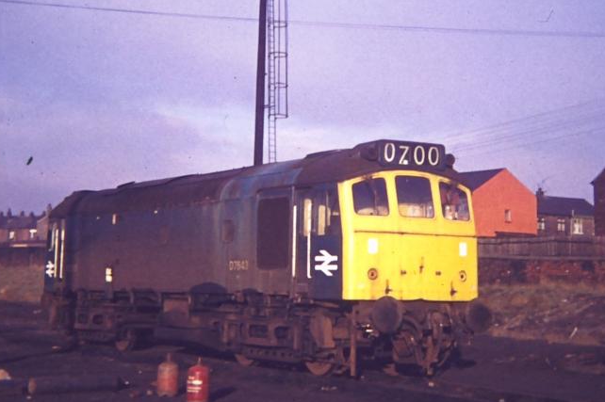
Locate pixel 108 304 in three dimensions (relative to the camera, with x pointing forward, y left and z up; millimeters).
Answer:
(21447, 4569, -2441)

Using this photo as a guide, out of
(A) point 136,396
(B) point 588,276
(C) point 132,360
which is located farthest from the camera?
(B) point 588,276

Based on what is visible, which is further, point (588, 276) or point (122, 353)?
point (588, 276)

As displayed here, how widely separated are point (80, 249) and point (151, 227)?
391cm

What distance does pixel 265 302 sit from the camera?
15930 millimetres

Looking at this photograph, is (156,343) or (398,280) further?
(156,343)

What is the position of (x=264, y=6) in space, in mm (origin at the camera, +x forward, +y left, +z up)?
(30069, 1290, 6580)

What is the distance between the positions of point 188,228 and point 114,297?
13.1 feet

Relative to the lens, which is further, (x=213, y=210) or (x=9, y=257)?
(x=9, y=257)

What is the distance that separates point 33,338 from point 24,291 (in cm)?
2735

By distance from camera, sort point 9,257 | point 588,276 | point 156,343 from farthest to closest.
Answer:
point 9,257 > point 588,276 > point 156,343

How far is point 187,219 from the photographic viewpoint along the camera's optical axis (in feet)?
61.1

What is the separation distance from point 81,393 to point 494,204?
178 ft

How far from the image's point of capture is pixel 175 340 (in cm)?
2400

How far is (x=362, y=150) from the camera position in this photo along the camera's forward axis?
48.1 feet

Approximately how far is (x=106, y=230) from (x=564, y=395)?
1266cm

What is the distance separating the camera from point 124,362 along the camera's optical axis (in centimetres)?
1817

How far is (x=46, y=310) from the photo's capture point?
24.1 meters

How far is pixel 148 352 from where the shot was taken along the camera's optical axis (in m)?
20.8

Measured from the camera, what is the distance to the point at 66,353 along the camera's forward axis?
20.5 metres

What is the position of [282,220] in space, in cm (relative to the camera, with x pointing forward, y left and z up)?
(1562, 35, -34)

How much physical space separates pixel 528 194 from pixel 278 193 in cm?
5479

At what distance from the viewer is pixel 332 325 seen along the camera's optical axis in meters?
14.7
